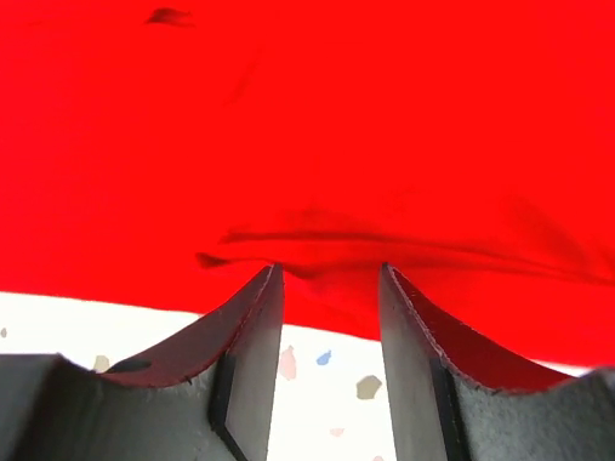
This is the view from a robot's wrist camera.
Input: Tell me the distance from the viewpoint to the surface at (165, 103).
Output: The camera is 0.202 m from the surface at (165, 103).
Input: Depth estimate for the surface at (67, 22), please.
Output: About 0.203 m.
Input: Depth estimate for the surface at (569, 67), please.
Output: About 0.160 m from the camera.
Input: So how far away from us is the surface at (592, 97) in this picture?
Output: I'd estimate 0.161 m.
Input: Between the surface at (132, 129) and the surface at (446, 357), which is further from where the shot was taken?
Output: My answer is the surface at (132, 129).
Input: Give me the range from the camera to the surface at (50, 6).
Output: It's roughly 0.202 m from the lens.
